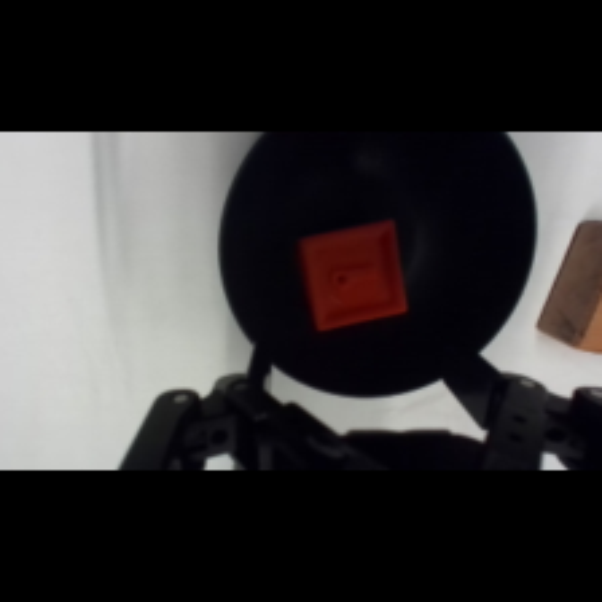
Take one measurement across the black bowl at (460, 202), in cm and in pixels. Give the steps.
Physical span ≈ 17.7 cm
Edge pixels: (221, 264), (530, 264)
Span in the image = 530 − 221 = 309 px
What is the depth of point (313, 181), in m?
0.22
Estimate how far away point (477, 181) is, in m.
0.20
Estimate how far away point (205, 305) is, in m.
0.24
